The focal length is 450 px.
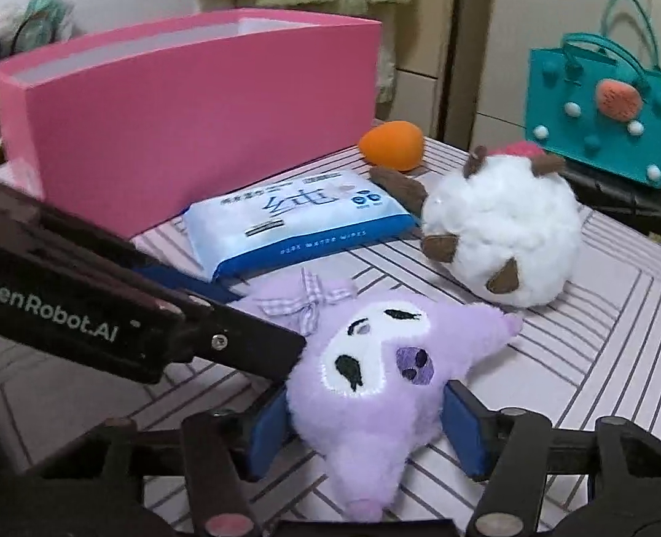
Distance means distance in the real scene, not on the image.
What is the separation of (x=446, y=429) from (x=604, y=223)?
26.1 cm

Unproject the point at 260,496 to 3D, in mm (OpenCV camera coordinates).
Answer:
(-25, 77, 142)

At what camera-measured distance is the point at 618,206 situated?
27.30 inches

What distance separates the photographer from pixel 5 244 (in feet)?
0.267

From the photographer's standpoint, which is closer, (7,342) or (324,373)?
(324,373)

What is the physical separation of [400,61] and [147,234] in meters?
1.156

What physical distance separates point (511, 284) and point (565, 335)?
0.152 ft

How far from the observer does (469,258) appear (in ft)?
0.683

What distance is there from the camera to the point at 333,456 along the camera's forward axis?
13.0cm

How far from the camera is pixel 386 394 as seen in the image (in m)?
0.135

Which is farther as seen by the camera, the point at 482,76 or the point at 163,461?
the point at 482,76

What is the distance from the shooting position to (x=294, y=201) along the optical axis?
0.908 ft

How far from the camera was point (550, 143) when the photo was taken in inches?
30.39

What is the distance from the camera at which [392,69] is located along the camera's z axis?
4.021 ft

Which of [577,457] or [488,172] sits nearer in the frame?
[577,457]

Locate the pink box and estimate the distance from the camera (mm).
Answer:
[185,112], 260 mm

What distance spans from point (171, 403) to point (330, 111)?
0.871 ft

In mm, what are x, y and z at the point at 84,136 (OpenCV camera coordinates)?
(-135, -73, 218)
